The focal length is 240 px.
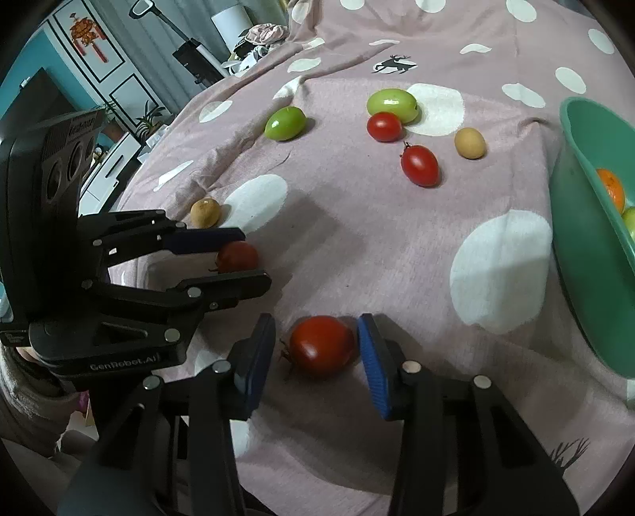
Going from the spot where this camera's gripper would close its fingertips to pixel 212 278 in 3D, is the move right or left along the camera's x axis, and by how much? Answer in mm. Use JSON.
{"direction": "left", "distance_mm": 58}

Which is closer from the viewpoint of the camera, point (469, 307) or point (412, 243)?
point (469, 307)

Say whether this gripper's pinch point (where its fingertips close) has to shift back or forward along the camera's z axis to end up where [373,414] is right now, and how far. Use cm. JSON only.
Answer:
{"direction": "back", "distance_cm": 4.0}

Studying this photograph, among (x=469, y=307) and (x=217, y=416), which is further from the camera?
(x=469, y=307)

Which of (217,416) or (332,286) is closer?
(217,416)

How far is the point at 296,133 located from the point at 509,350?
254 millimetres

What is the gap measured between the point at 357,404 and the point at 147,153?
1177mm

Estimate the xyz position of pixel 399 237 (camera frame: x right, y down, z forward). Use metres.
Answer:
(0.050, -0.014, 0.146)

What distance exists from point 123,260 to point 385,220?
17.5 centimetres

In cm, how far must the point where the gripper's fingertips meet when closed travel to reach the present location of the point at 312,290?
2.7

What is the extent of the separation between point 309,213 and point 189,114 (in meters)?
0.432

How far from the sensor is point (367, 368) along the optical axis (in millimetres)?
94

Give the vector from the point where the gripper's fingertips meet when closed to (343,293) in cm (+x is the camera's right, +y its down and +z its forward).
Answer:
(1.3, -1.7, 1.2)

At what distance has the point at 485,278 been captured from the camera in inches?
4.16

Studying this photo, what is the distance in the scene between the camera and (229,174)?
22.8 centimetres

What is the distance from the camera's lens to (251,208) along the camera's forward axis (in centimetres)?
20.4

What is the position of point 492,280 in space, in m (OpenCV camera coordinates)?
(0.089, 0.011, 0.102)

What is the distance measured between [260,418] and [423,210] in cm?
15.2

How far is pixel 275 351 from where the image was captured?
0.122m

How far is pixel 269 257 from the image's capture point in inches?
6.74

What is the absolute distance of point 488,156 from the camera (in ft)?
0.488

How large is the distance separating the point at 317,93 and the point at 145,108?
2.438 meters

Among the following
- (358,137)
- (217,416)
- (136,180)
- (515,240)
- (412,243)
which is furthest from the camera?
(136,180)

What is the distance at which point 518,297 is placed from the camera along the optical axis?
0.274 feet

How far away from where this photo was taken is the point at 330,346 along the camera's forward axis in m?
0.105

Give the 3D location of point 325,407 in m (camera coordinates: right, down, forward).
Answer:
(0.003, 0.065, 0.093)

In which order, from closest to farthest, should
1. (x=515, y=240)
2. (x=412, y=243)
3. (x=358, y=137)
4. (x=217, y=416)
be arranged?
(x=217, y=416) < (x=515, y=240) < (x=412, y=243) < (x=358, y=137)
